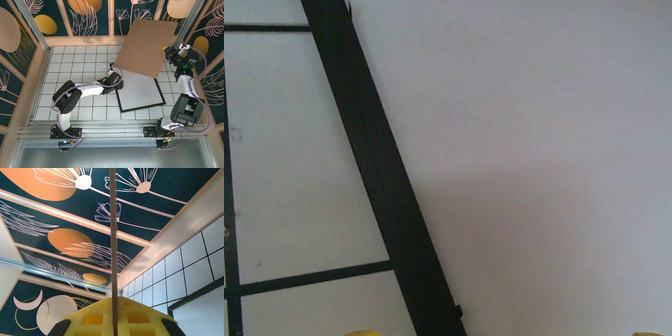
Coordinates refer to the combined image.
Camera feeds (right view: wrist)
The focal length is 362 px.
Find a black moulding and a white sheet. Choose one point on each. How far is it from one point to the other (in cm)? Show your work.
Black moulding: at (406, 244), depth ≈ 13.3 cm
White sheet: at (602, 180), depth ≈ 16.1 cm
Offset across the image ≈ 8.4 cm
Depth offset = 16.1 − 13.3 = 2.8 cm
Total distance = √(offset across the image² + depth offset²) = √(8.4² + 2.8²) = 8.9 cm
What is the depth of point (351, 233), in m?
0.130
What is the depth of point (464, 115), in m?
0.151
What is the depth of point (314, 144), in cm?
13.4
